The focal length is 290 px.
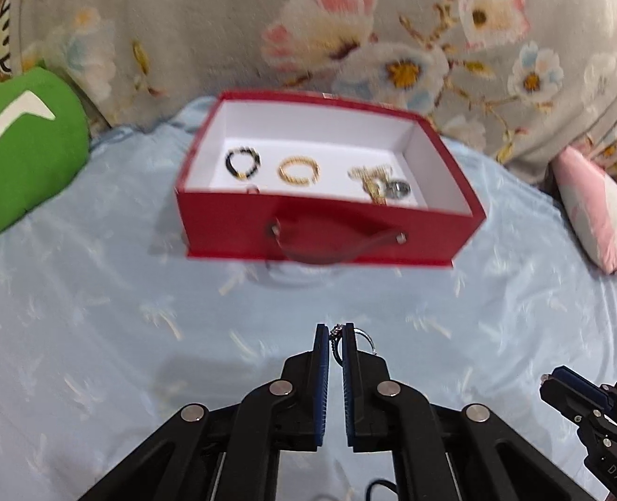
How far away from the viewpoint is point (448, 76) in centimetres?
44.3

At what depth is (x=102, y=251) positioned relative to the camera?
0.917 ft

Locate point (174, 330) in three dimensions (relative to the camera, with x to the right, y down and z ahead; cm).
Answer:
(-12.2, 7.1, 23.5)

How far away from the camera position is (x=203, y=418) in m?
0.065

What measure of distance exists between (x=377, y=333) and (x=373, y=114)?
34.6 cm

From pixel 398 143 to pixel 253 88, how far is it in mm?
281

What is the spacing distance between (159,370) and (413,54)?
0.585 m

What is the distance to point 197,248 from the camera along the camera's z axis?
11.62 inches

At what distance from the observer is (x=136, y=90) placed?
0.404 meters

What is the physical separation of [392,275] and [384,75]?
0.380 metres

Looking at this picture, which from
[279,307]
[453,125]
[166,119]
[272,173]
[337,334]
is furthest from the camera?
[453,125]

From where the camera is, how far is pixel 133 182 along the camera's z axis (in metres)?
0.364

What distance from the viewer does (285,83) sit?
0.462 metres

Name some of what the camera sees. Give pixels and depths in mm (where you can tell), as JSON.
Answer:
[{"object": "blue palm-print sheet", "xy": [100, 327], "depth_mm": 218}, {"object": "silver ring", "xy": [362, 339]}, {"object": "black bead bracelet", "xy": [242, 162]}, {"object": "green cushion", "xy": [11, 153]}, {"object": "gold bracelet", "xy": [297, 171]}, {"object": "floral cloth", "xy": [334, 23], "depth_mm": 362}]

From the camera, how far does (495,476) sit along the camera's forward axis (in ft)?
0.119

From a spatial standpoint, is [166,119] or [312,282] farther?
[166,119]

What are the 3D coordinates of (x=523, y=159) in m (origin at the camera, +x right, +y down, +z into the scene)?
(0.530, -0.234, 0.546)

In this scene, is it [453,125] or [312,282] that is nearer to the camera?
[312,282]
